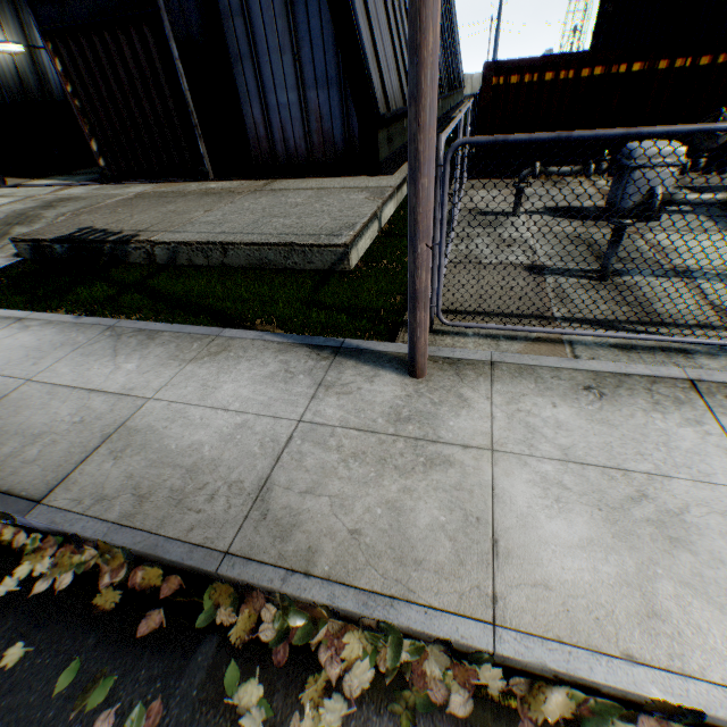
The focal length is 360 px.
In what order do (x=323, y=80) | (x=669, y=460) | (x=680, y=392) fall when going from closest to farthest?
(x=669, y=460) < (x=680, y=392) < (x=323, y=80)

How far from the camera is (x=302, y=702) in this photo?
82.9 inches

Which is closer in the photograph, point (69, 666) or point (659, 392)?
point (69, 666)

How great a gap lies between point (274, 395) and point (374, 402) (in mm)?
1115

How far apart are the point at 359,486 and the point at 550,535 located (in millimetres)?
1433

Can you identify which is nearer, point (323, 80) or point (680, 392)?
point (680, 392)

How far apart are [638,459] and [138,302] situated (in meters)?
7.32

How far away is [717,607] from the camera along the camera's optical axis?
2.16 meters

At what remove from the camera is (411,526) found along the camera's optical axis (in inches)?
106

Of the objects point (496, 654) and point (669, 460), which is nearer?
point (496, 654)

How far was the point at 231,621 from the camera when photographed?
2443 mm

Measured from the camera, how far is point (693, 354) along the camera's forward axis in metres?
4.02

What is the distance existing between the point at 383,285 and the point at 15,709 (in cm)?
579

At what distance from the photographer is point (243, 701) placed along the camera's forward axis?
6.93 feet

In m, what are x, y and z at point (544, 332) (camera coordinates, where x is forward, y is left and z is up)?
(4.32, -2.15, 0.37)

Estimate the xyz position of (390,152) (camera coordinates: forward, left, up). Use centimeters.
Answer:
(1200, -88, 696)

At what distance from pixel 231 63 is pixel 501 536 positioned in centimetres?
1357

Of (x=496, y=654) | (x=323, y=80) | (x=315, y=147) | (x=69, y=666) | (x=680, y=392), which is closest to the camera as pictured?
(x=496, y=654)

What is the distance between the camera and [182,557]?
8.65 ft

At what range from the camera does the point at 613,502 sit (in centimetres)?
272

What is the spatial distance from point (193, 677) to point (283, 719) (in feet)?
2.05

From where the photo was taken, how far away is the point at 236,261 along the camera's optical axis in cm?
720

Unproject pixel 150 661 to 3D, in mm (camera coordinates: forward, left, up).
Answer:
(2316, 1357, -1900)
